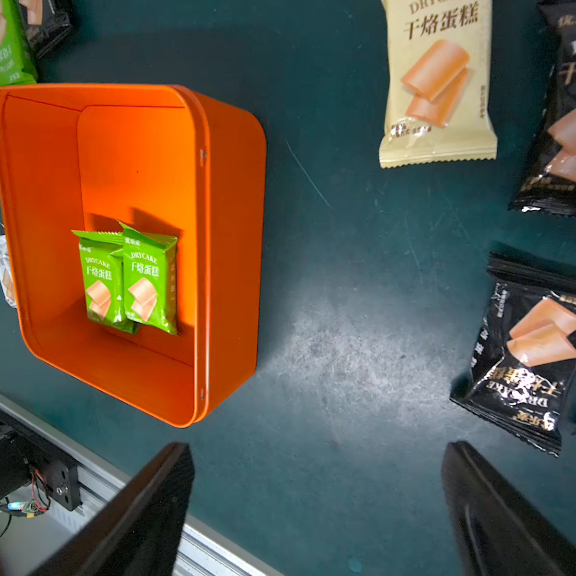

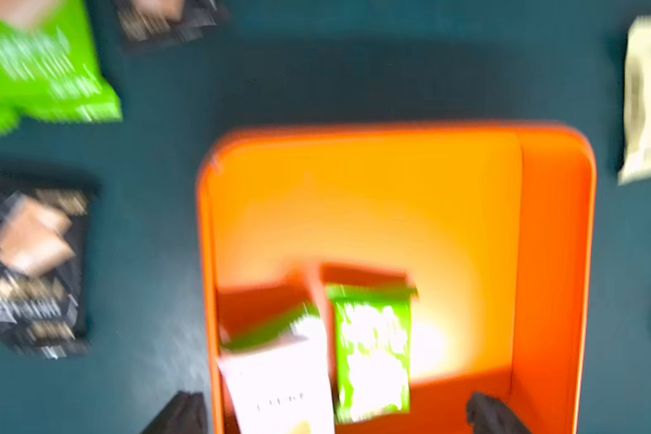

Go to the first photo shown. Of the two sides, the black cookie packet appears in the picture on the right.
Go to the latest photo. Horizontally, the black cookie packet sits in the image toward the left.
